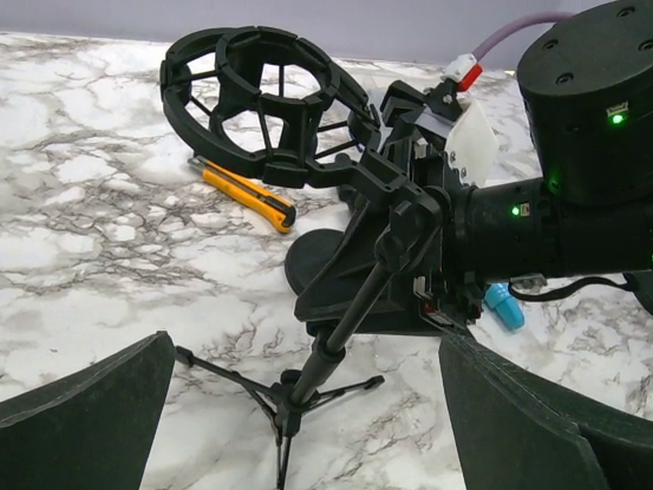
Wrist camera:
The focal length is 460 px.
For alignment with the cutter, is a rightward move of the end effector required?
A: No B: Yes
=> A
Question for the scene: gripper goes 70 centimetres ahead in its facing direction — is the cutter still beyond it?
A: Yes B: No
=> B
